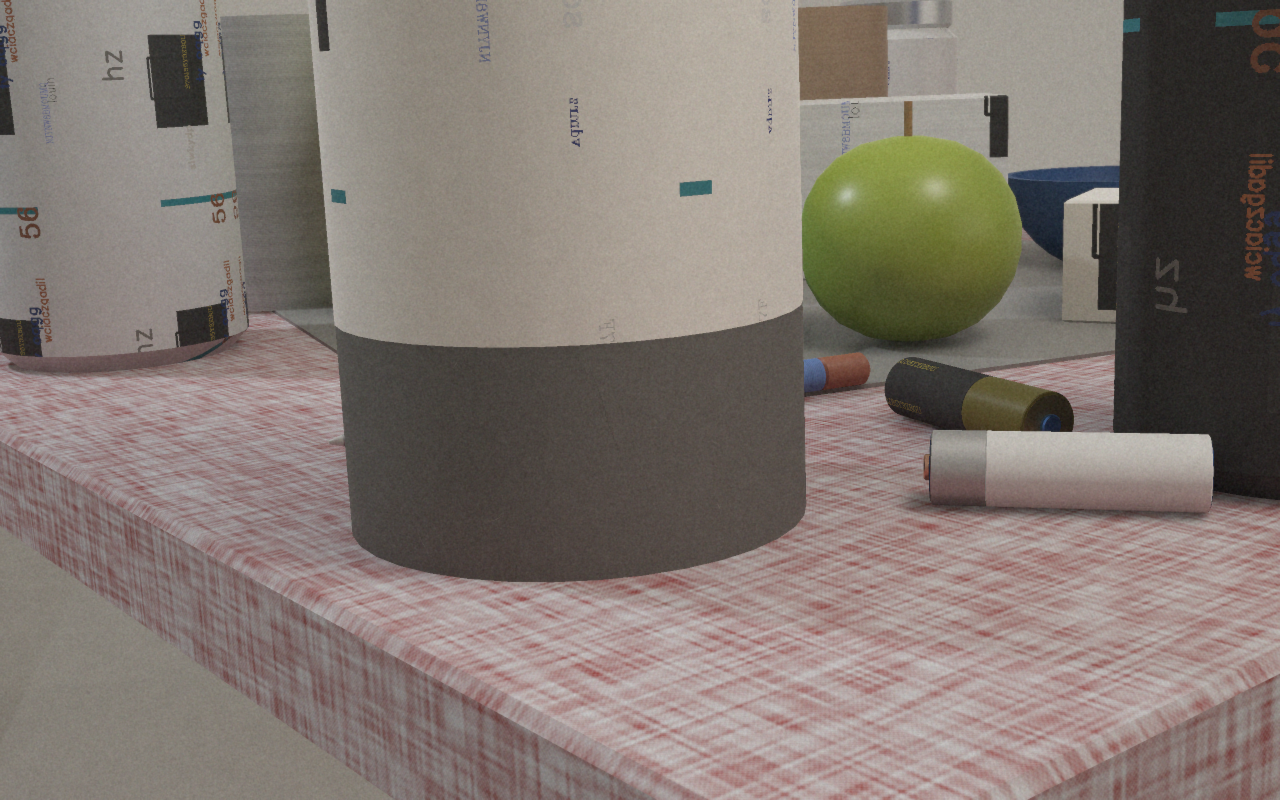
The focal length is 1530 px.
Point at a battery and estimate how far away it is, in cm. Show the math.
Location: (1071, 470)
Endpoints: (923, 468), (1213, 473)
Span in the image = sqrt((1213 - 923)^2 + (473 - 468)^2) = 290 px
True span: about 5.1 cm
Depth = focal length * true span / span in the image = 1530 * 5.1 / 290 = 26.9 cm
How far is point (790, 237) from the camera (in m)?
0.27
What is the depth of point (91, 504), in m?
0.34
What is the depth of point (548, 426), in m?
0.25
